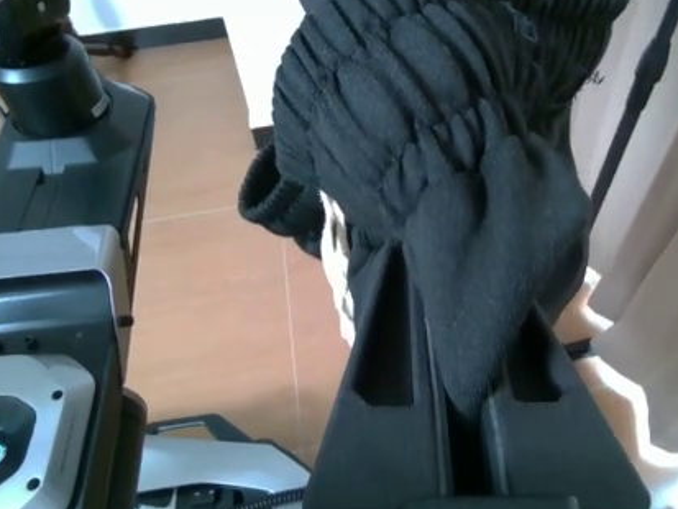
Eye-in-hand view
### I need to know which of the surface at (x=184, y=385) and the surface at (x=655, y=348) is farther from the camera. Tell me briefly.
The surface at (x=184, y=385), it's more distant.

### In this picture, how far from the camera is the surface at (x=51, y=97)? Tell me briefly.
Roughly 52cm from the viewpoint.

### What's the straight distance from the surface at (x=51, y=266) over to the surface at (x=51, y=97)? Tell me briefly.
It comes to 17cm.

### So how far away from us is the surface at (x=51, y=266) in this picture? Tell me briefly.
It's roughly 46cm from the lens.

